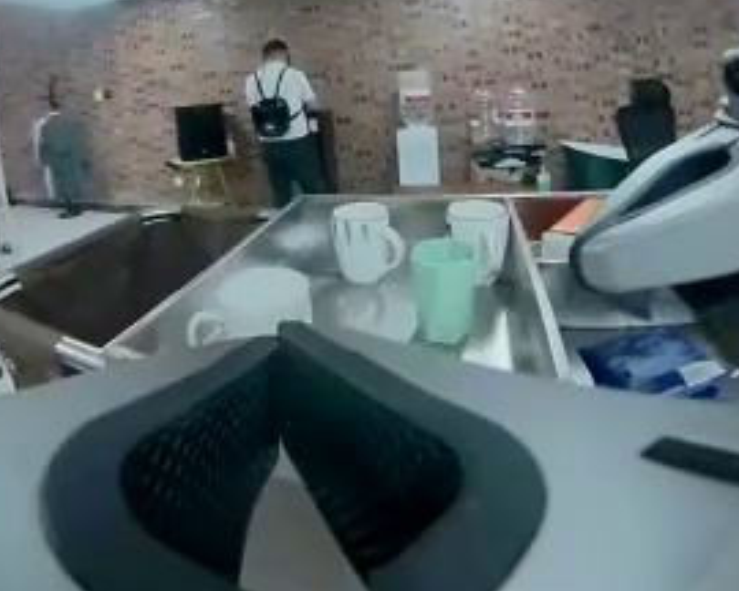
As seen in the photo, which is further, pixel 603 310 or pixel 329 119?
pixel 329 119

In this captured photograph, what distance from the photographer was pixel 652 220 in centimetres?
15.7

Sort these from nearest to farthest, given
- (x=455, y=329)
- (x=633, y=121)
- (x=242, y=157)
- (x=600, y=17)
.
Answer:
1. (x=455, y=329)
2. (x=633, y=121)
3. (x=600, y=17)
4. (x=242, y=157)

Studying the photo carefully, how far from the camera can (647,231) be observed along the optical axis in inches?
6.09

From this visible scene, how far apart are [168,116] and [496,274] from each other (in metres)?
3.94

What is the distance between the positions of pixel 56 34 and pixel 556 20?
513.7cm

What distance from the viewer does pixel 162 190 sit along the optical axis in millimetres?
3819

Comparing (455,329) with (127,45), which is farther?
(127,45)

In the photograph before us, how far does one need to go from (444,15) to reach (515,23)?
0.58 meters

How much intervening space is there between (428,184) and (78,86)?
3854 mm

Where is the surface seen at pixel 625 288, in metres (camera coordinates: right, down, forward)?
(0.103, 0.003, 0.169)

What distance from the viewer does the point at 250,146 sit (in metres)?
3.48

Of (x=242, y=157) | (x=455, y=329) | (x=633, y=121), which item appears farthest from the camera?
(x=242, y=157)

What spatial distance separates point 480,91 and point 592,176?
1.07 meters

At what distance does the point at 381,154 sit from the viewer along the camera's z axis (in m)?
3.38

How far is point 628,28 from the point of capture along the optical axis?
8.784ft

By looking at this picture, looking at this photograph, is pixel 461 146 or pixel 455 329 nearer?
pixel 455 329

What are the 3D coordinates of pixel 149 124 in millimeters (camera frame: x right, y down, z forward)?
(-2195, -1599, 3489)

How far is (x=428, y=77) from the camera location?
9.456 ft

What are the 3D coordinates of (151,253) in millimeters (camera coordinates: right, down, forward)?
(-407, -59, 726)

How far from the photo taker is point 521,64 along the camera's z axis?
2.91m

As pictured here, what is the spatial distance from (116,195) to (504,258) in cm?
457.2

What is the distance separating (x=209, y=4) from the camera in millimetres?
2870
